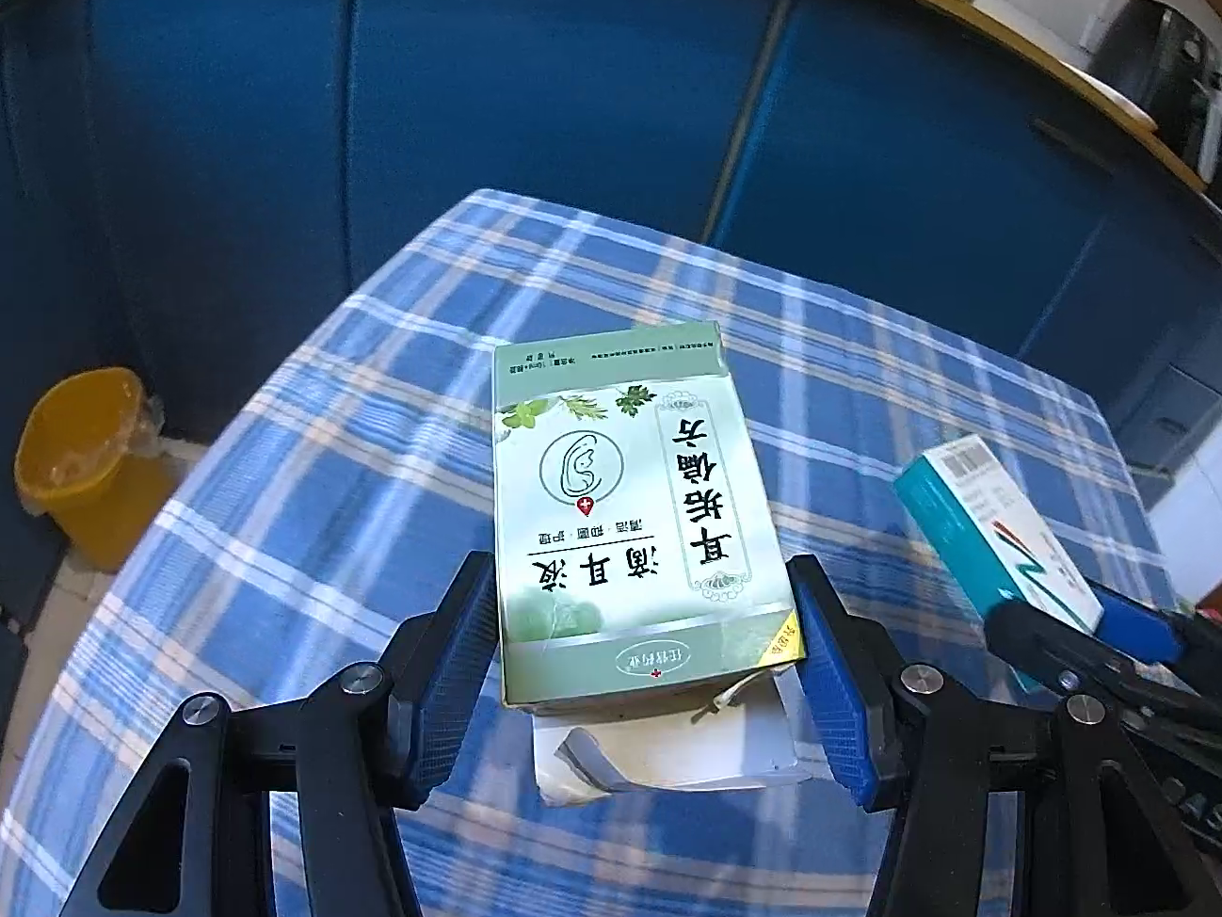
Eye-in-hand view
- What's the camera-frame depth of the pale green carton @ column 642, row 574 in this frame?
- I'd say 106 millimetres.
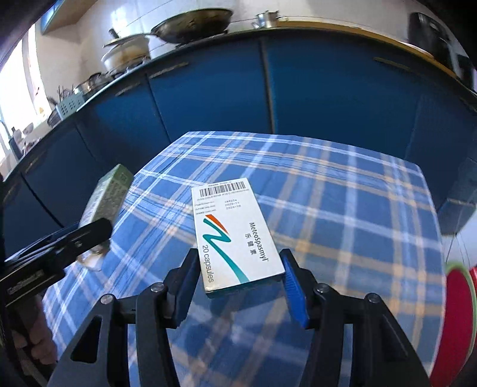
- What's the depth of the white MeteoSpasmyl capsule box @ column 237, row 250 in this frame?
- I'd say 111 millimetres.
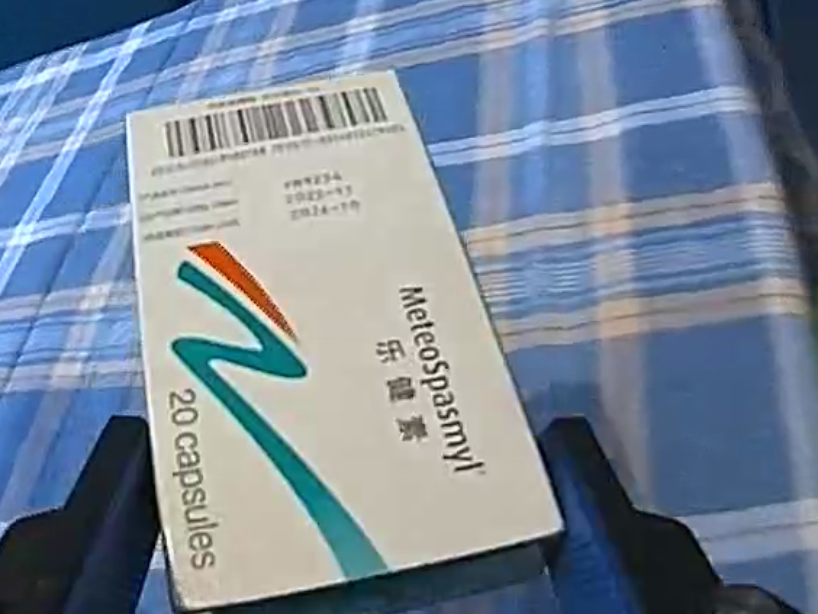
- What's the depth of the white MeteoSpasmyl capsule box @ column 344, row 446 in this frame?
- I'd say 109 millimetres.
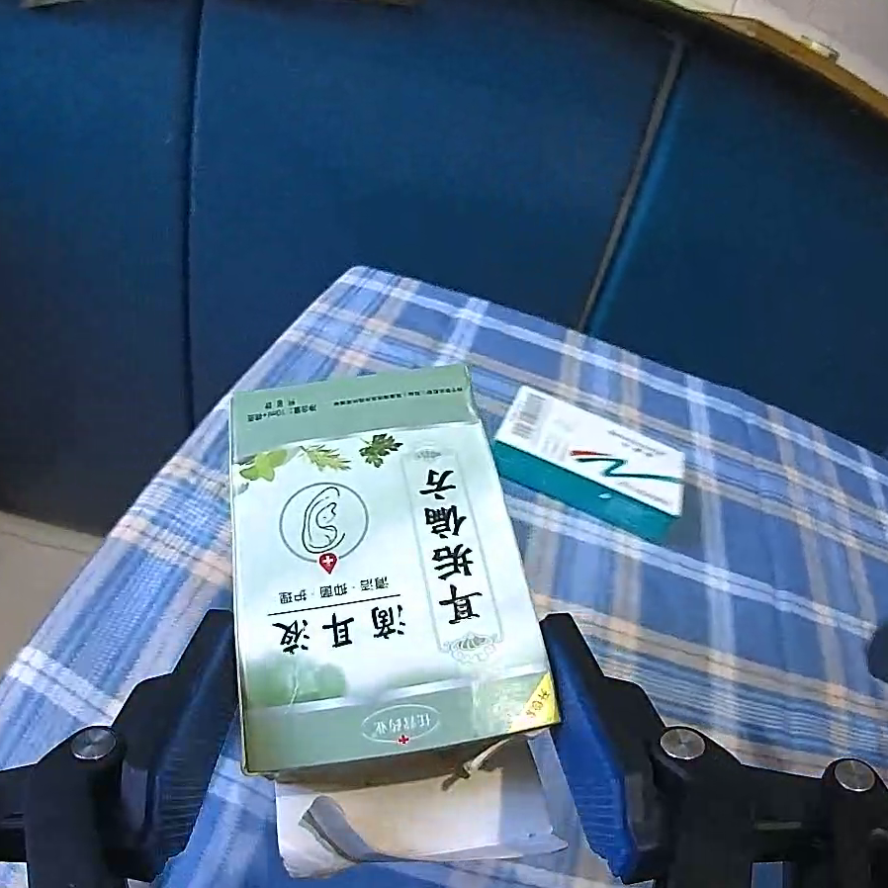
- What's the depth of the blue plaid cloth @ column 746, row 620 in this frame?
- I'd say 235 millimetres.
